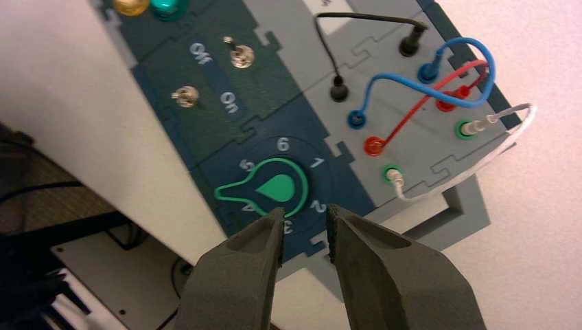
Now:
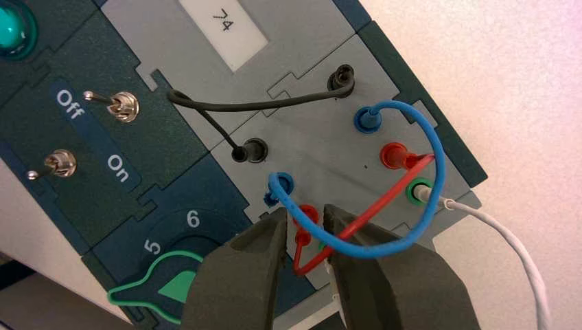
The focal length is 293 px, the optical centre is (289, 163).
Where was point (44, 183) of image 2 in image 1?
[170, 112]
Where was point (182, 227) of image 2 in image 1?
[274, 150]
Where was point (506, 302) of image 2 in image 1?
[537, 270]
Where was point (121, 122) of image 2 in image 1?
[239, 66]
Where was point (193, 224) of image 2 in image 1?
[283, 148]
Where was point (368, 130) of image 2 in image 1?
[428, 80]
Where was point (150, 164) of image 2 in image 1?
[255, 100]
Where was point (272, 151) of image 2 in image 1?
[352, 95]
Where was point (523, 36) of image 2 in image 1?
[555, 36]
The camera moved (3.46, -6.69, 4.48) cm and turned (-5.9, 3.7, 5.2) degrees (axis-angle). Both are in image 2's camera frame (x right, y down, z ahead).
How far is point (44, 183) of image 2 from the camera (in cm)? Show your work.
Match in image 1: (170, 112)
Lens distortion: small
With the camera's turn undone = (170, 112) rotated by (5.9, -3.7, -5.2) degrees = (139, 91)
Parallax in x = 139 − 44 = 95 px
Pixels from centre = 139 − 289 = -150 px
Depth = (focal length × move right − pixels from centre × move ahead) ÷ parallax = (293 × 3.46 − (-150) × 4.48) ÷ 95 = (1013.78 − (-672)) ÷ 95 = 1685.78 ÷ 95 = 17.7 cm
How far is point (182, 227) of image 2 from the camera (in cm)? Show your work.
Match in image 1: (274, 150)
Lens distortion: small
With the camera's turn undone = (274, 150) rotated by (5.9, -3.7, -5.2) degrees = (252, 122)
Parallax in y = 122 − 227 = -105 px
Pixels from centre = 122 − 163 = -41 px
Depth = (focal length × move down − pixels from centre × move ahead) ÷ parallax = (293 × (-6.69) − (-41) × 4.48) ÷ (-105) = (-1960.17 − (-183.68)) ÷ (-105) = -1776.49 ÷ (-105) = 16.9 cm
